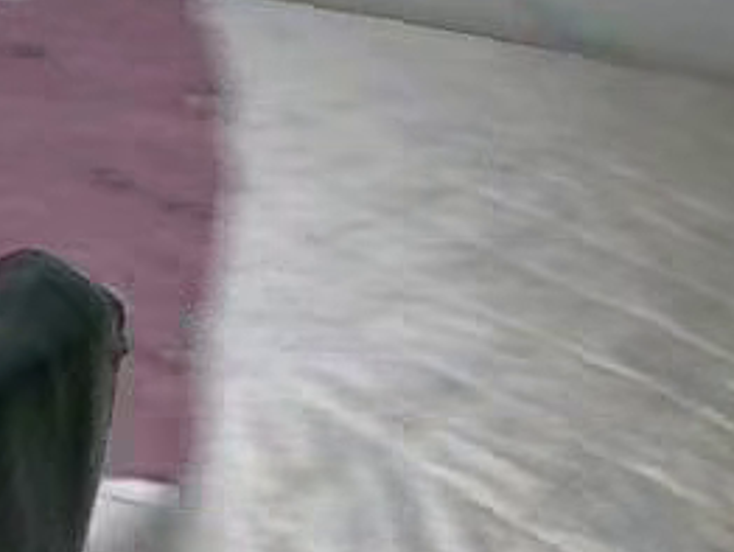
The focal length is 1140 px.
How far away does the surface at (x=603, y=497) sit from the point where this was shot? Answer: approx. 63.6 cm
Depth-wise, the surface at (x=399, y=295) or the surface at (x=477, y=416): which comes first? Answer: the surface at (x=477, y=416)
distance the surface at (x=477, y=416) and the surface at (x=603, y=497) Answer: approx. 9.1 cm
What's the range from the camera to the surface at (x=525, y=376)? Answer: approx. 73.6 cm
delta depth the surface at (x=592, y=309) vs the surface at (x=446, y=382)? Answer: approx. 12.9 cm
Where along the depth axis is the surface at (x=180, y=133), counting from the camera? Answer: approx. 90.9 cm
Q: distance between the surface at (x=399, y=295) and the surface at (x=525, y=376)? Answer: approx. 11.7 cm
